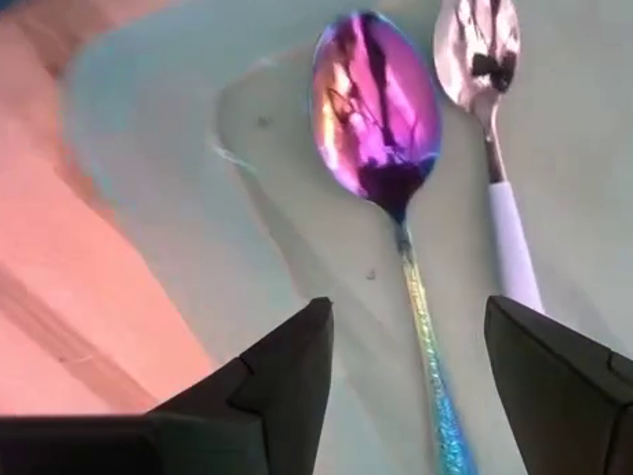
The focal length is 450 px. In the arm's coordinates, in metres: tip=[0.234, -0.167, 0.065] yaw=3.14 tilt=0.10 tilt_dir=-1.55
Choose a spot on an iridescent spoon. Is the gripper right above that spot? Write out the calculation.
Iridescent spoon: pixel (393, 180)
Where the gripper would land: (405, 247)
Error right in the picture ~ -0.006 m
Error up in the picture ~ 0.028 m
Picture right, in the arm's axes = (cos(yaw), sin(yaw)) = (cos(3.14), sin(3.14)) = (-1.000, 0.002)
Picture up, in the arm's axes = (-sin(yaw), cos(yaw)) = (-0.002, -1.000)
Move = error right * picture right + error up * picture up = -0.006 * (-1.000, 0.002) + 0.028 * (-0.002, -1.000) = (0.006, -0.028) m
Goal = tip + move = (0.234, -0.167) + (0.006, -0.028) = (0.240, -0.195) m
Length of the move = sqrt(0.006**2 + (-0.028)**2) = 0.029 m
Lined up (within 0.02 m)? 0.029 >= 0.02, so no
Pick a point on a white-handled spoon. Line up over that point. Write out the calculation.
White-handled spoon: pixel (493, 131)
Where the gripper would land: (405, 247)
Error right in the picture ~ 0.030 m
Error up in the picture ~ 0.044 m
Picture right, in the arm's axes = (cos(yaw), sin(yaw)) = (cos(3.14), sin(3.14)) = (-1.000, 0.002)
Picture up, in the arm's axes = (-sin(yaw), cos(yaw)) = (-0.002, -1.000)
Move = error right * picture right + error up * picture up = 0.030 * (-1.000, 0.002) + 0.044 * (-0.002, -1.000) = (-0.030, -0.044) m
Goal = tip + move = (0.234, -0.167) + (-0.030, -0.044) = (0.204, -0.211) m
Length of the move = sqrt((-0.030)**2 + (-0.044)**2) = 0.053 m
Lined up before the move (within 0.02 m)? 0.053 >= 0.02, so no
